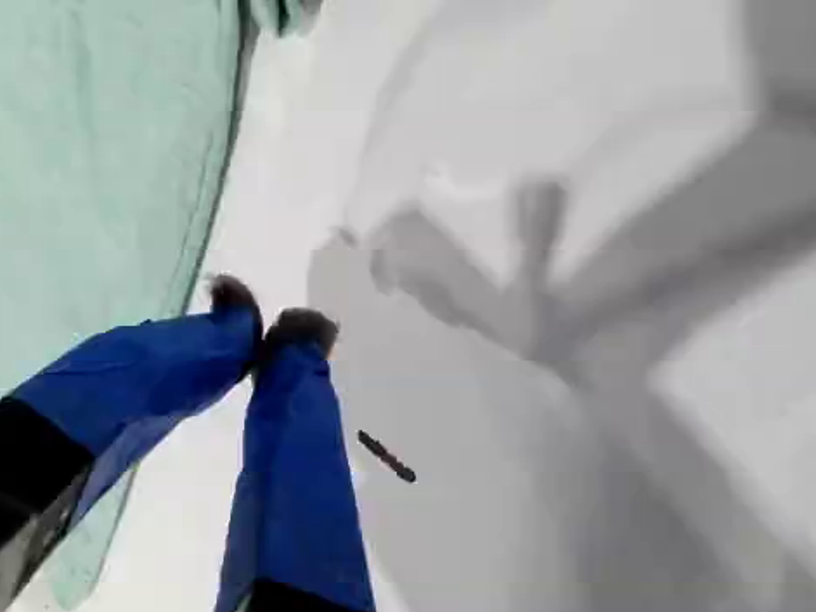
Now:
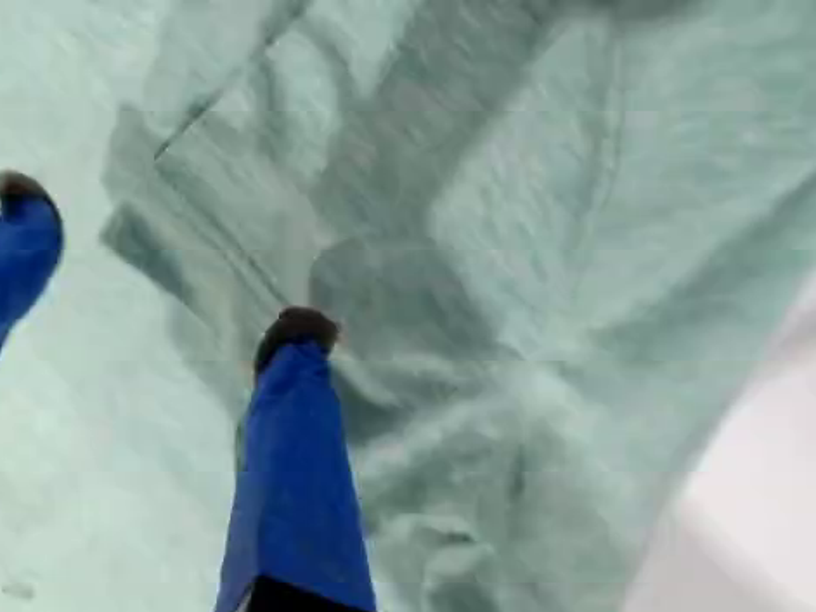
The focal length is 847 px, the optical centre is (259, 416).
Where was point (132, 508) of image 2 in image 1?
[37, 208]
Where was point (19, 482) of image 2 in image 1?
out of view
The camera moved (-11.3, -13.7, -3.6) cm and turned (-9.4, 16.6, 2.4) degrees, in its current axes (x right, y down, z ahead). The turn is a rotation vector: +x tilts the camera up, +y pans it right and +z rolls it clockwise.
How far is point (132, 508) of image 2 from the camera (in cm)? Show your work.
In image 1: (37, 208)
Lens distortion: small
With the camera's turn undone = (37, 208) rotated by (9.4, -16.6, -2.4) degrees = (-295, 28)
Disparity in y = 28 - 508 = -480 px
Pixels from centre = 28 - 416 = -388 px
Depth = (focal length * move down - pixels from centre * move ahead) / disparity = (847 * (-13.7) - (-388) * (-3.6)) / (-480) = (-11603.9 - 1396.8) / (-480) = -13000.7 / (-480) = 27.1 cm
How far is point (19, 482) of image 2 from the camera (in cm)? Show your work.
In image 1: out of view, so can't triangulate
Estimated depth ≈ 29.9 cm
